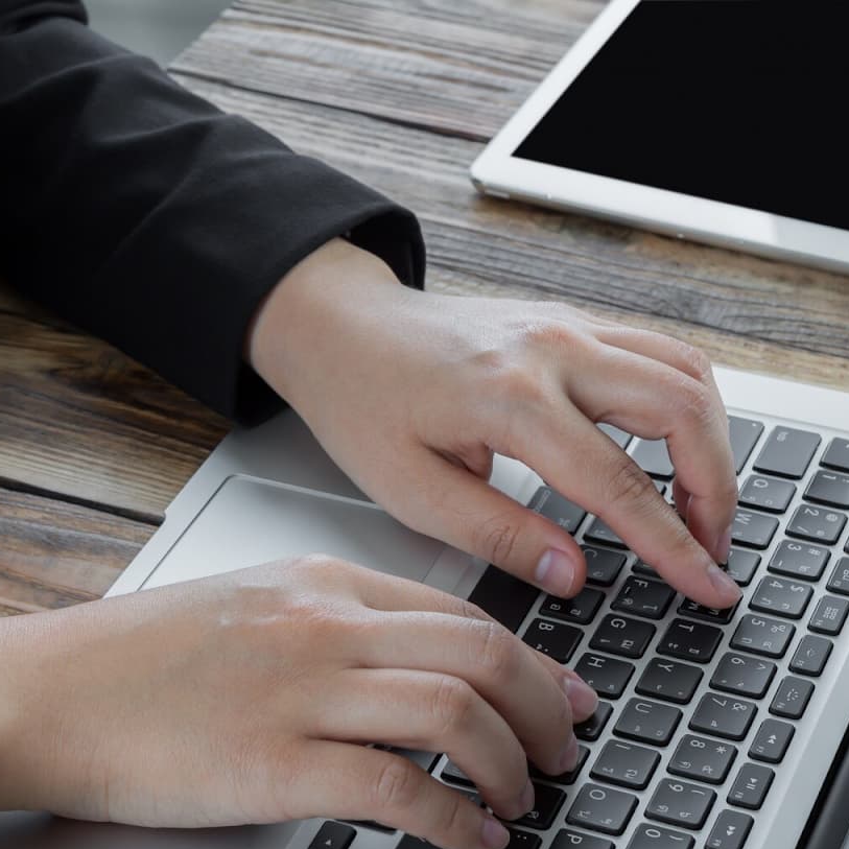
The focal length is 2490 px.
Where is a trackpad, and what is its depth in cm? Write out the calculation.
Location: (292, 532)
Endpoints: (183, 535), (443, 545)
Apparent size = √((443 − 183)² + (545 − 535)²) = 260 px
Real size ≈ 8.3 cm
Depth = focal length × real size / apparent size = 2490 × 8.3 / 260 = 79.5 cm
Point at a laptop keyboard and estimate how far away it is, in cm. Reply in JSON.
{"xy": [634, 774], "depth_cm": 69.0}
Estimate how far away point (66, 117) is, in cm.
89.8
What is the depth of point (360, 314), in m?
0.815
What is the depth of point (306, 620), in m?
0.698
